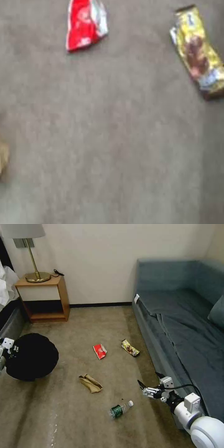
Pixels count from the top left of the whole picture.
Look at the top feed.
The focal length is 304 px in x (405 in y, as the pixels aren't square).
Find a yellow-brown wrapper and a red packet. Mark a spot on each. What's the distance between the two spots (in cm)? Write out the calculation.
Yellow-brown wrapper: pixel (198, 52), depth ~ 69.1 cm
Red packet: pixel (86, 21), depth ~ 73.4 cm
Difference in the image plane ~ 26.2 cm
Depth difference = 73.4 - 69.1 = 4.3 cm
Total distance = sqrt(difference in the image plane**2 + depth difference**2) = sqrt(26.2**2 + 4.3**2) = 26.6 cm
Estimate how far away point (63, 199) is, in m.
0.503
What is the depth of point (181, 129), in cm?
58.7
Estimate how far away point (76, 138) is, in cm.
57.5
